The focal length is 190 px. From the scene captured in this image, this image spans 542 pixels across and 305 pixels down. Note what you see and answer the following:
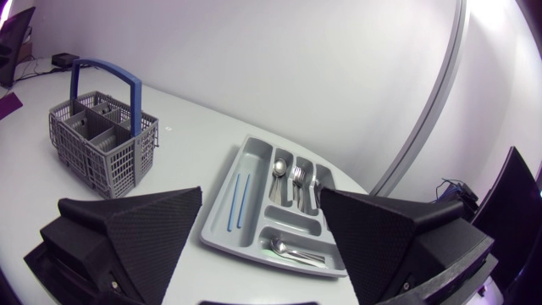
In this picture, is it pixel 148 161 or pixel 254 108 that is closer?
pixel 148 161

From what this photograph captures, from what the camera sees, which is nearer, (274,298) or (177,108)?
(274,298)

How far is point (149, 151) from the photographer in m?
0.334

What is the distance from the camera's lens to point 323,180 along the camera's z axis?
57.0 centimetres

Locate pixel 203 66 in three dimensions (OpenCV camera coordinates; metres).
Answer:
(-0.241, -0.309, 0.712)

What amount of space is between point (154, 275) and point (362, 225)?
79 millimetres

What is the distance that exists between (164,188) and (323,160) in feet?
1.977

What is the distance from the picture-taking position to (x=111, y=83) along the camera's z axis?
62.9 centimetres

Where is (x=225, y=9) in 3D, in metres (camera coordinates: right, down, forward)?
(-0.145, -0.516, 0.607)

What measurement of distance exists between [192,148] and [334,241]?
0.414 metres

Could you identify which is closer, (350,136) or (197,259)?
(197,259)

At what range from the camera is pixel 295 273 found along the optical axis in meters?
0.286

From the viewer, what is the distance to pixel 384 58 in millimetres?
634

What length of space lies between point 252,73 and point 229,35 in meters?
0.183

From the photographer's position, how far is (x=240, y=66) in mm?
708

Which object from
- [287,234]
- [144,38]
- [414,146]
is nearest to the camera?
[287,234]

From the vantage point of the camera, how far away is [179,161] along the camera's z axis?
1.422 feet

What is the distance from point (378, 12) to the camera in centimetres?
54.8

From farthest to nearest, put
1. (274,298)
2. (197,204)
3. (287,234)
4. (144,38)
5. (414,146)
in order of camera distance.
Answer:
(144,38) > (414,146) > (287,234) > (274,298) > (197,204)

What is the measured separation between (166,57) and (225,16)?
0.307m

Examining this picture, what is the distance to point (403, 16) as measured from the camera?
53.0 cm

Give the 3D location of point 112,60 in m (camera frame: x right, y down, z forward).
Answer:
(-0.780, -0.425, 0.698)

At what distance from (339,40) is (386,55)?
22.6cm
